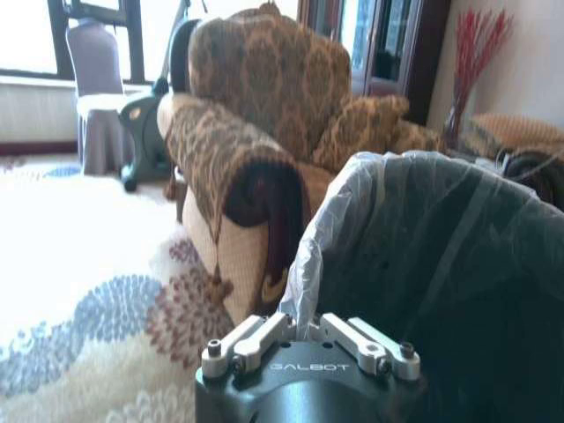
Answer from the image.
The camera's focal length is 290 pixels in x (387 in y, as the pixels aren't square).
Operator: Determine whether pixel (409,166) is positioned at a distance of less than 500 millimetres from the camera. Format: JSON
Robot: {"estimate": true}
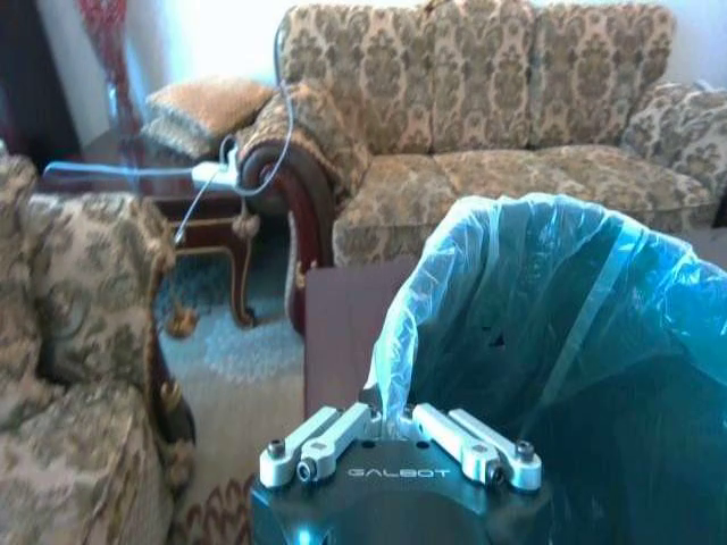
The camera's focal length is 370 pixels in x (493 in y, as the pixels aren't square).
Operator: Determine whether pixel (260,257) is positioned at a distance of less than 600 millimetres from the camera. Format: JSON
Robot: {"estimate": false}
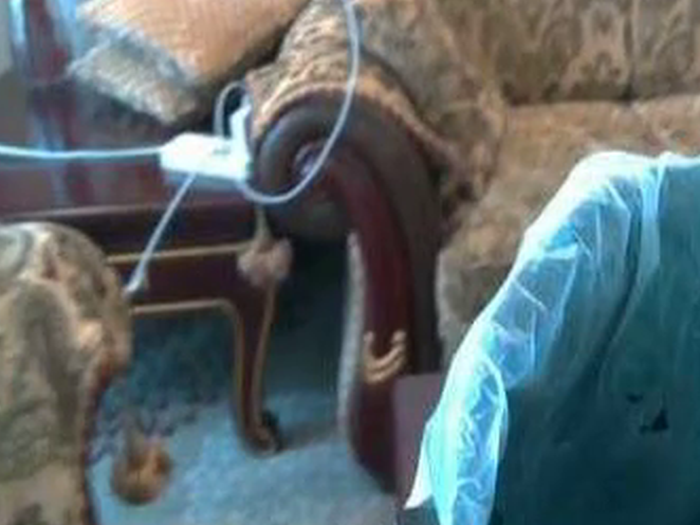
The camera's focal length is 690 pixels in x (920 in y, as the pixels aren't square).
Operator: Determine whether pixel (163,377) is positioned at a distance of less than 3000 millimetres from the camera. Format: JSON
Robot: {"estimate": true}
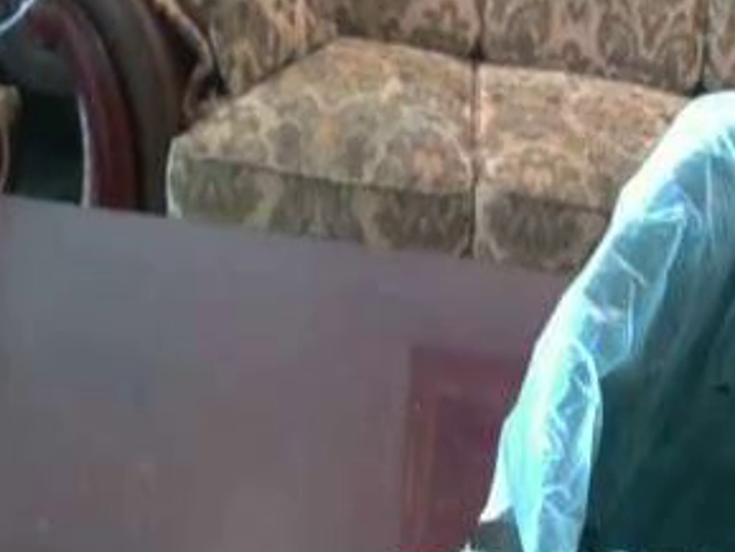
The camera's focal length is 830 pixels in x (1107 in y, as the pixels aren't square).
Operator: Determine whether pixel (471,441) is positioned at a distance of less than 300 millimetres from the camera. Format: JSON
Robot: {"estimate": false}
